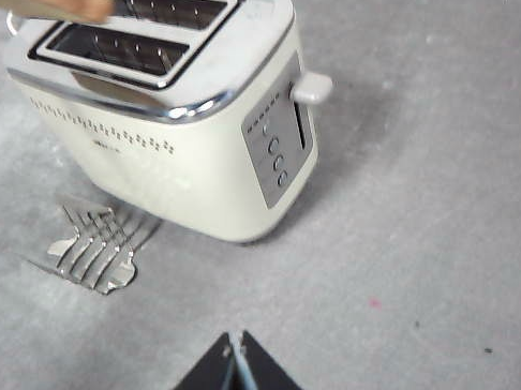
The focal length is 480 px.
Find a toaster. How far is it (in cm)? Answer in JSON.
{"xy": [180, 100], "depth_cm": 32.8}
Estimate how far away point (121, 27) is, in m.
0.390
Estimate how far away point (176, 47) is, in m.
0.364
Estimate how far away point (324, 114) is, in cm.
53.8
